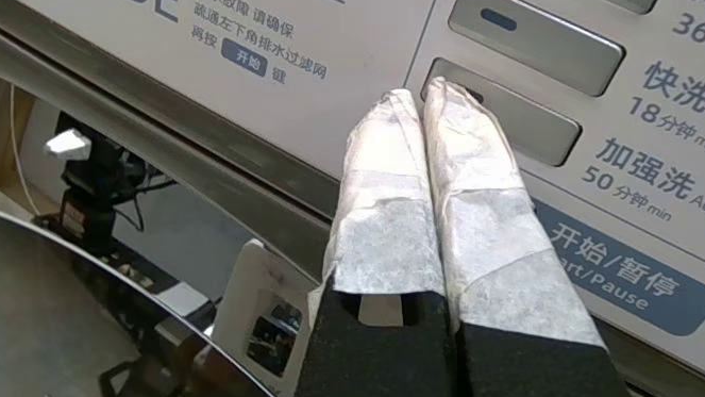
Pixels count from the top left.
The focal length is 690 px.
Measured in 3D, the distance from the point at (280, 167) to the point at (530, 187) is 5.5 centimeters.
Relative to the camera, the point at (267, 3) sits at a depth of 12.5 centimeters.
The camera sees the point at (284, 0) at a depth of 12.3 centimeters.
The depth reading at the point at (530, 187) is 12.2 centimeters.
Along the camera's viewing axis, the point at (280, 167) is 15.0 centimeters out.
